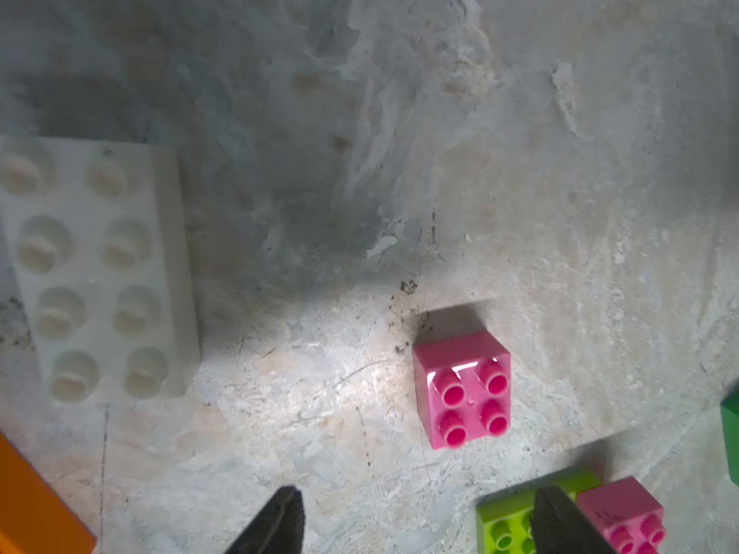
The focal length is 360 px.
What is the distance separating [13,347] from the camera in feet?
0.410

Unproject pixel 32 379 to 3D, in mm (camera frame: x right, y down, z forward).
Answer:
(-103, 30, 128)

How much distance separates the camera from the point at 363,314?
0.447 ft

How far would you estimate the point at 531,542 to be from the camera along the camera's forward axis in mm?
167

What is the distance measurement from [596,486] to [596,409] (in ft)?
0.121

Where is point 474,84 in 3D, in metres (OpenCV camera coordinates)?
(0.035, -0.059, 0.120)

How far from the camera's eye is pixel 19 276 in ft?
0.338

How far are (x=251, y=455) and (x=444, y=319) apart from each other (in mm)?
88

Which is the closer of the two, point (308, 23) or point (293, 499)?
point (293, 499)

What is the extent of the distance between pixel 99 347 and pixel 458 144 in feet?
0.392

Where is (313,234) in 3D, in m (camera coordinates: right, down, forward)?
(-0.018, -0.013, 0.127)

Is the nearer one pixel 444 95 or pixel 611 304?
pixel 444 95

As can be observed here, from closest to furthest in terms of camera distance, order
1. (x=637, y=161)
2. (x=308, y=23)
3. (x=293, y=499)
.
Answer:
1. (x=293, y=499)
2. (x=308, y=23)
3. (x=637, y=161)

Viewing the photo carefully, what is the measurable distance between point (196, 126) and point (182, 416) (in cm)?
9.0

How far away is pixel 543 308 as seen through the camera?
0.146 metres

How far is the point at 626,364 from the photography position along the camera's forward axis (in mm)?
160

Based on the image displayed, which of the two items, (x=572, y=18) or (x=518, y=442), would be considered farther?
(x=518, y=442)

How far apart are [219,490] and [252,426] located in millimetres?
29

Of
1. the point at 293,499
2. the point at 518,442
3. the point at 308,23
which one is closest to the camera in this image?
the point at 293,499

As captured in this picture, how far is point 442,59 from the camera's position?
117mm

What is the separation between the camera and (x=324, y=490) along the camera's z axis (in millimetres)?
153

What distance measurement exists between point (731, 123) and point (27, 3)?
0.233 meters

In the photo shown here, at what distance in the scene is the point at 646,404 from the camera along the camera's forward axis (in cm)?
17.0
